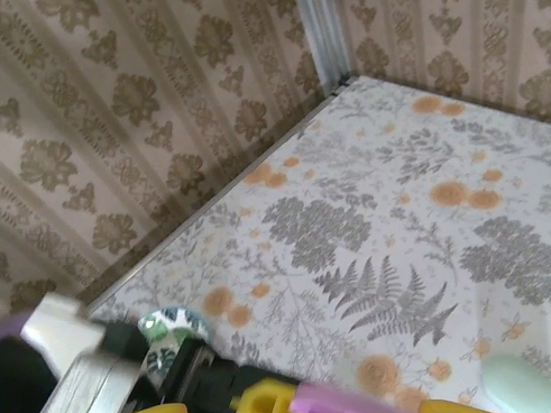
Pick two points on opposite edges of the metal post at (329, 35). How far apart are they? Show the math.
Physical span ≈ 5.7 cm
Endpoints: (309, 42), (342, 32)
Span in pixels = √((342 - 309)² + (42 - 32)²) = 34 px
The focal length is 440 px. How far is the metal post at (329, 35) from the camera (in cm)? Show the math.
Depth = focal length × physical span / span in pixels = 440 × 5.7 / 34 = 73.8 cm
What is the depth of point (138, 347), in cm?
16.3
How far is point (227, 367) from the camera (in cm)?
20.4
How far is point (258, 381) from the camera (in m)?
0.195
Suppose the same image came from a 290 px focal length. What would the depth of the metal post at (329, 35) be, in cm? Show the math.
Depth = focal length × physical span / span in pixels = 290 × 5.7 / 34 = 48.6 cm
